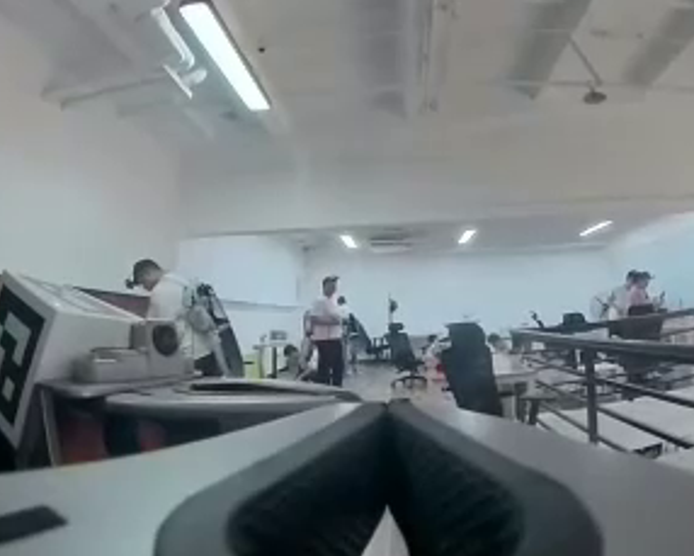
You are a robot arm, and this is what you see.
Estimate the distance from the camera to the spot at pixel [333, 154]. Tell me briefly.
3.72 metres, roughly.

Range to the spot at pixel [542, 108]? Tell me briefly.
Estimated at 3.34 metres.

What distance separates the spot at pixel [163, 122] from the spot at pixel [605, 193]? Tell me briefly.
About 4.69 metres, straight-line.

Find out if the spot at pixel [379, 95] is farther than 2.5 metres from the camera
Yes

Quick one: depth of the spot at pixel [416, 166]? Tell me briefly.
It's about 3.56 metres away.

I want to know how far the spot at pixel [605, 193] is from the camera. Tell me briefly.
Roughly 3.21 metres from the viewpoint.

